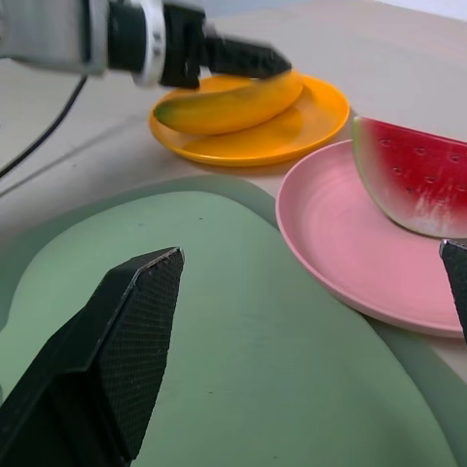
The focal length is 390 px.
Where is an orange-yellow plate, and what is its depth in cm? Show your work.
Position in the image: (307, 125)
Edge pixels: (167, 148), (348, 105)
Size in the image = √((348 − 167)² + (148 − 105)²) = 186 px
True size ≈ 17.8 cm
Depth = focal length × true size ÷ size in the image = 390 × 17.8 ÷ 186 = 37.3 cm
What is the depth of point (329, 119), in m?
0.378
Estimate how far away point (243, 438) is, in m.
0.164
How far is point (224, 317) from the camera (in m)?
0.211
